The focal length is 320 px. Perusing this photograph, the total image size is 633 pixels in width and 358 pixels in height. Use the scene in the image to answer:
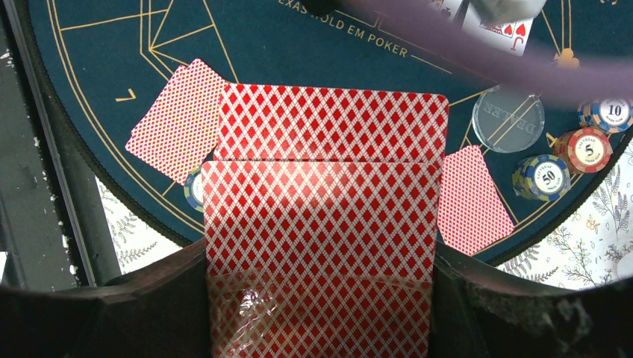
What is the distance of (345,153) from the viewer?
0.090 metres

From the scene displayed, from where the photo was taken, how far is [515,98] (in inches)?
11.44

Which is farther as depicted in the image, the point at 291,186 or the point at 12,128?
the point at 12,128

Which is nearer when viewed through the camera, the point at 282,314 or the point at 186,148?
the point at 282,314

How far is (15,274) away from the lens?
0.272m

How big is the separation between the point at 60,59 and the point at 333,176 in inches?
12.35

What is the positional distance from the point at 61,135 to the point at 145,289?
1.004 feet

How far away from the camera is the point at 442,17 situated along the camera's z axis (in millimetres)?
295

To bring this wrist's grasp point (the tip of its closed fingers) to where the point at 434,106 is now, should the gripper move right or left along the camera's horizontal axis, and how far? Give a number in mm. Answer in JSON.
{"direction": "right", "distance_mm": 33}

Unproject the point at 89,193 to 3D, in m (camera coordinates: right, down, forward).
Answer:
(-0.206, 0.010, 0.285)

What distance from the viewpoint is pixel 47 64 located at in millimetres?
275

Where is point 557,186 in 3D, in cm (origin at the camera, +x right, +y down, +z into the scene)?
(20.5, 0.3, 27.4)

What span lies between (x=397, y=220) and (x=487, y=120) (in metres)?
0.249

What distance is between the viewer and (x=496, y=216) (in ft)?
0.959

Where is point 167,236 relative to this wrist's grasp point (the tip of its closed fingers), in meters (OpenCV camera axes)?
(-0.130, 0.028, 0.127)

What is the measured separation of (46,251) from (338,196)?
310mm

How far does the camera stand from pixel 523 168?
0.282 metres

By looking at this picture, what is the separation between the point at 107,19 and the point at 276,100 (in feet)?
0.929

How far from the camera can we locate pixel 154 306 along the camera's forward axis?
0.211ft

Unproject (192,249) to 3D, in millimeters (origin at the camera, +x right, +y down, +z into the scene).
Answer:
(-40, 21, 100)

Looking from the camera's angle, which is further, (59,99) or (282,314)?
(59,99)

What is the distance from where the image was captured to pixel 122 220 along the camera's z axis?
0.279 metres

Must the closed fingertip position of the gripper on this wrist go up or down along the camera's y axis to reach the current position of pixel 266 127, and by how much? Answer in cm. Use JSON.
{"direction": "up", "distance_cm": 3.3}

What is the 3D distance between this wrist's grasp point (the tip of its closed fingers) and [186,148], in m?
0.179

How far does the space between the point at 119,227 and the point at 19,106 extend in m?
0.135
